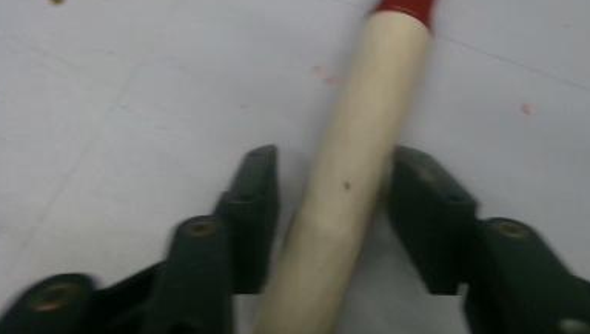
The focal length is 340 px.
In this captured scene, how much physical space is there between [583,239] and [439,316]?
56mm

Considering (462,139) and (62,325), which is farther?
(462,139)

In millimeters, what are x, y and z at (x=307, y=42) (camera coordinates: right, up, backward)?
(5, 48, -128)

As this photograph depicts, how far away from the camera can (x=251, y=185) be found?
7.8 centimetres

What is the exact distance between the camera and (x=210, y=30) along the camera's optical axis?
13.0 cm

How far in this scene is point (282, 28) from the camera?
13.0 cm

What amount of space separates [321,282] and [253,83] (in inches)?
2.99

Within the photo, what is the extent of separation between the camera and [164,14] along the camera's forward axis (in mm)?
132

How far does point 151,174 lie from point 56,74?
55mm

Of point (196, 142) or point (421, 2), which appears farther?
point (196, 142)

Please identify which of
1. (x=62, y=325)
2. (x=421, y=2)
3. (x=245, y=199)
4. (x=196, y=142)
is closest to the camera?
(x=62, y=325)

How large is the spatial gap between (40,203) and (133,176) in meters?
0.031

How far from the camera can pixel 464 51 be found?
12.6cm

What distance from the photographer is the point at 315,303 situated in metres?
0.079

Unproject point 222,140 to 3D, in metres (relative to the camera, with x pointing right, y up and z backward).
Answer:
(-0.025, 0.009, -0.118)

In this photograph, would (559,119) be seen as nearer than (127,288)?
No

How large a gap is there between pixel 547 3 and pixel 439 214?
0.397ft

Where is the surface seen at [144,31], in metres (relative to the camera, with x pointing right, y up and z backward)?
(-0.058, 0.052, -0.130)

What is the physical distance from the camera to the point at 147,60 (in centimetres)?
12.7

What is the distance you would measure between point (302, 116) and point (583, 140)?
10.2 cm

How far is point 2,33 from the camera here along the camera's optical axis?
0.131 meters

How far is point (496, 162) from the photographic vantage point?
115mm

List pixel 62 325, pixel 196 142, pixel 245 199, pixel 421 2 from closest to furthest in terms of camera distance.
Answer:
pixel 62 325 < pixel 245 199 < pixel 421 2 < pixel 196 142
